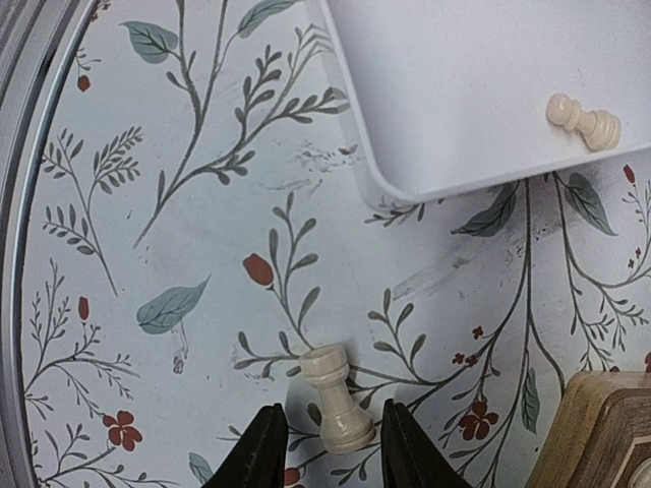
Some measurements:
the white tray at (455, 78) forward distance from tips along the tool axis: 2.1 in
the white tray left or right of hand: Right
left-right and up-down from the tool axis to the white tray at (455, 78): Right: 1.6 in and up: 3.7 in
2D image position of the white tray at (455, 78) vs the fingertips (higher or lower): Higher
